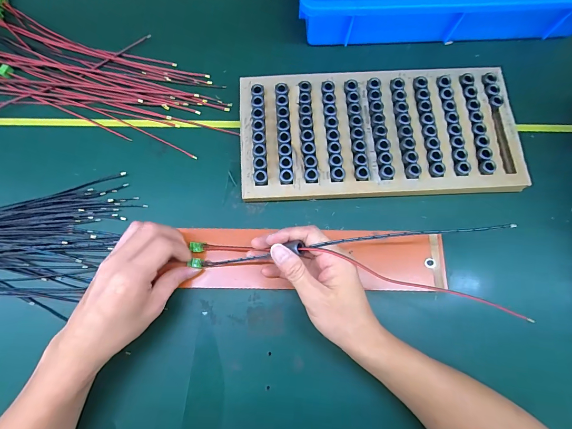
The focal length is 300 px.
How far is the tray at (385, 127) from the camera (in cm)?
40.7
